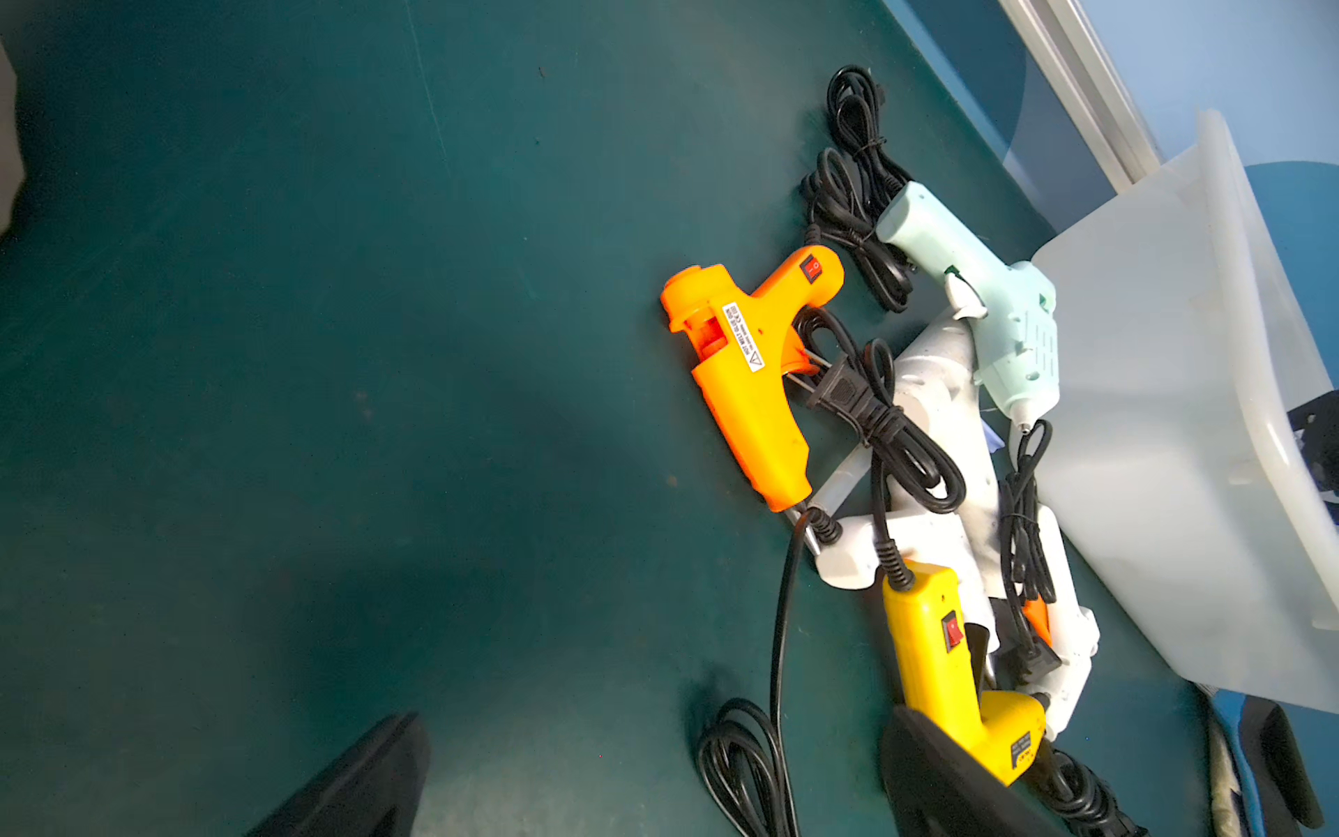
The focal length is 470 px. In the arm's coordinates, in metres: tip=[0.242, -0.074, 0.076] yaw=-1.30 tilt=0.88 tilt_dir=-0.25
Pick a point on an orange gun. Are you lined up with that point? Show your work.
Orange gun: pixel (741, 333)
Spot straight below the gripper: (560, 661)
Offset right in the picture: about 0.058 m
Offset up in the picture: about 0.108 m
Picture right, in the arm's axes = (cos(yaw), sin(yaw)) = (cos(-1.30), sin(-1.30)) = (0.267, -0.964)
Picture up, in the arm's axes = (-sin(yaw), cos(yaw)) = (0.964, 0.267)
Move = offset right * picture right + offset up * picture up = 0.058 * (0.267, -0.964) + 0.108 * (0.964, 0.267) = (0.120, -0.027) m
Goal = tip + move = (0.242, -0.074) + (0.120, -0.027) = (0.362, -0.101) m
Distance to move = sqrt(0.120^2 + (-0.027)^2) = 0.123 m
Lined up (within 0.02 m)? 0.123 >= 0.02, so no
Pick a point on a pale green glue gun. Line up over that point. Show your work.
Pale green glue gun: pixel (1001, 298)
Spot straight below the gripper: (560, 661)
Offset right in the picture: about 0.199 m
Offset up in the picture: about 0.148 m
Picture right, in the arm's axes = (cos(yaw), sin(yaw)) = (cos(-1.30), sin(-1.30)) = (0.267, -0.964)
Picture up, in the arm's axes = (-sin(yaw), cos(yaw)) = (0.964, 0.267)
Move = offset right * picture right + offset up * picture up = 0.199 * (0.267, -0.964) + 0.148 * (0.964, 0.267) = (0.196, -0.152) m
Goal = tip + move = (0.242, -0.074) + (0.196, -0.152) = (0.438, -0.226) m
Distance to move = sqrt(0.196^2 + (-0.152)^2) = 0.248 m
Lined up before the move (within 0.02 m)? 0.248 >= 0.02, so no
